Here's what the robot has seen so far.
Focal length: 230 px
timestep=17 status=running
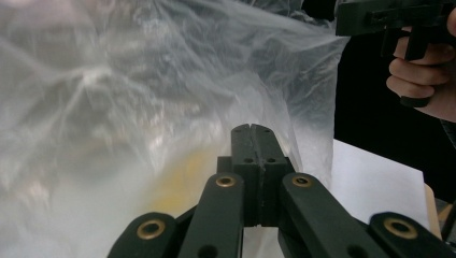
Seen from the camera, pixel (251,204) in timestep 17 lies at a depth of 8 cm.
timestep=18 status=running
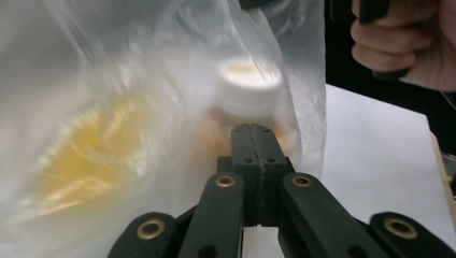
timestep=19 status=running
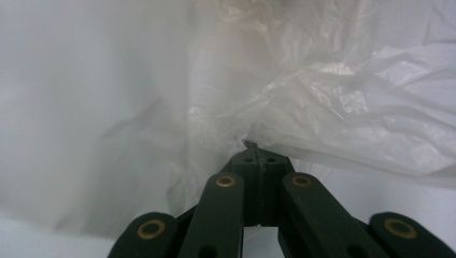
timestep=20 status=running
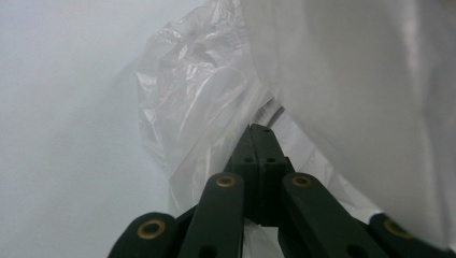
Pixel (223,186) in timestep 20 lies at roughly 7 cm from the camera.
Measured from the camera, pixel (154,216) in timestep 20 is 6 cm away.
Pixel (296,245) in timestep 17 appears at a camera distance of 7 cm.
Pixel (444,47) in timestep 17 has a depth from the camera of 20 cm.
